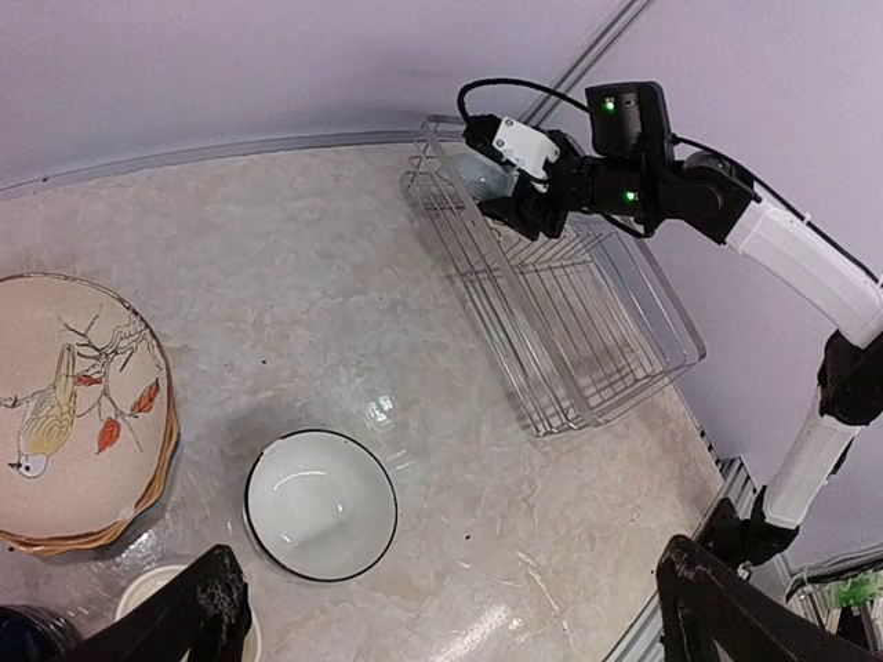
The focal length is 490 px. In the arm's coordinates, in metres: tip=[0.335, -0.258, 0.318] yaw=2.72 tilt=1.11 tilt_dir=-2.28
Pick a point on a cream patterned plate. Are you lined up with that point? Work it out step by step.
Cream patterned plate: at (87, 410)
Spot straight below the gripper: (249, 591)
Offset right in the image ≈ -0.142 m
Offset up in the image ≈ 0.100 m
Image right, in the arm's axes = (cos(yaw), sin(yaw)) = (cos(2.72), sin(2.72)) = (-0.912, 0.409)
Image up, in the arm's axes = (-sin(yaw), cos(yaw)) = (-0.409, -0.912)
Move = offset right × image right + offset up × image up = -0.142 × (-0.912, 0.409) + 0.100 × (-0.409, -0.912) = (0.089, -0.149) m
Target = tip + move = (0.335, -0.258) + (0.089, -0.149) = (0.424, -0.407) m
Length of the move = √(0.089² + (-0.149)²) = 0.174 m
Lined up (within 0.02 m)? 0.174 ≥ 0.02, so no
